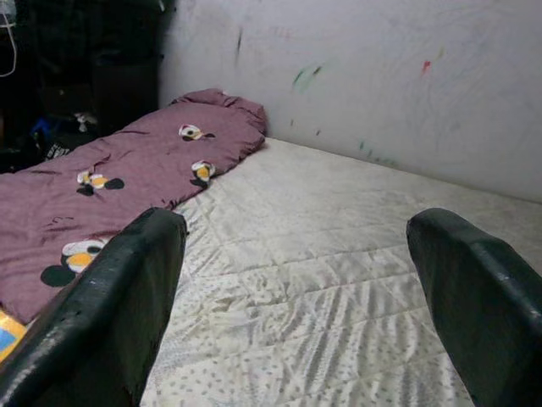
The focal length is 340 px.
From where the picture was taken, point [472, 286] is about 0.073 meters away.
Looking through the camera, point [274, 238] is about 0.820 meters away.
Measured point to point, point [181, 243] and point [19, 325] are 0.557 meters apart.
